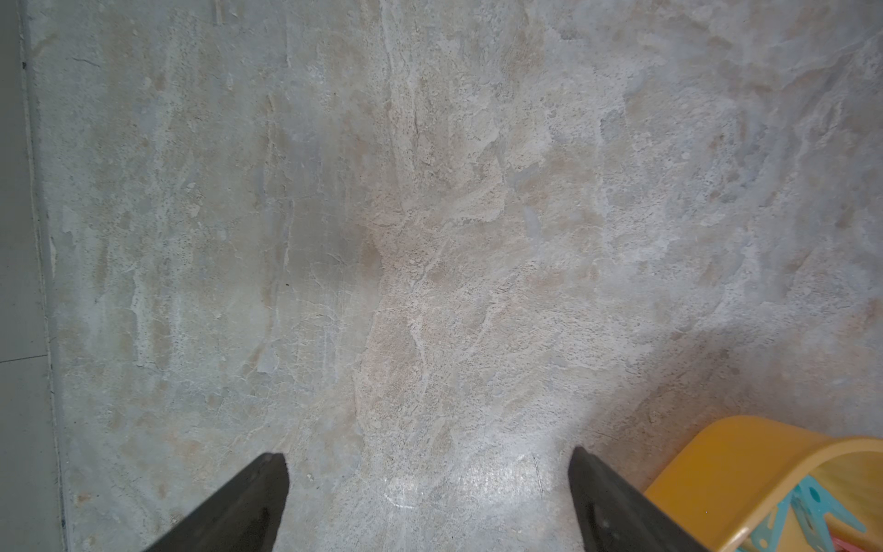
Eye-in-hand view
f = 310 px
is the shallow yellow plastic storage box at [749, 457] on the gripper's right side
Yes
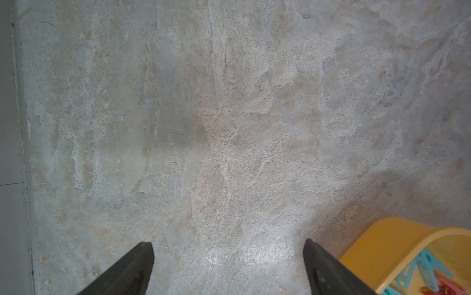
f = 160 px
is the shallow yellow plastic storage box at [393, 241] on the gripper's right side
Yes
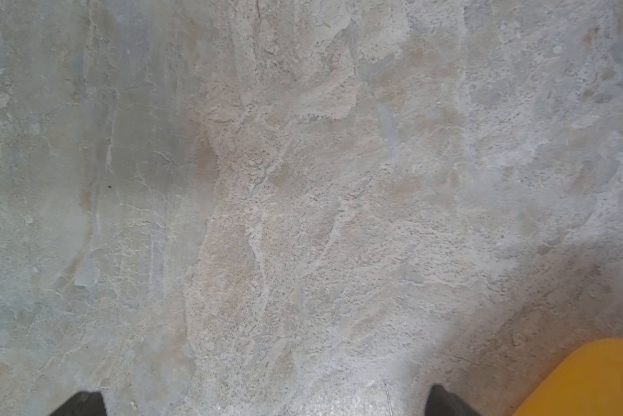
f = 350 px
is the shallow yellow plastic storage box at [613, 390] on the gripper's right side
Yes
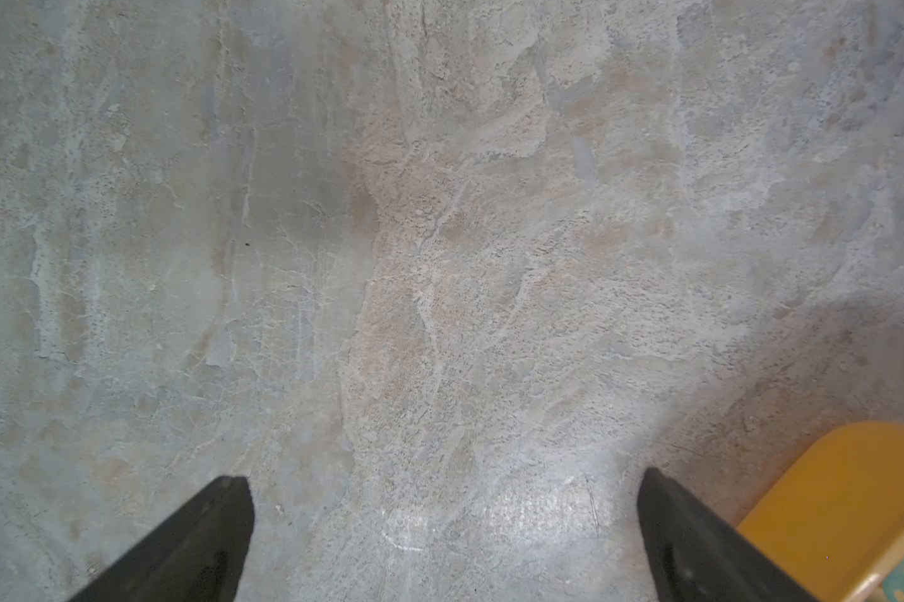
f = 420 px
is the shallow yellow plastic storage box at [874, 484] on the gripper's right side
Yes
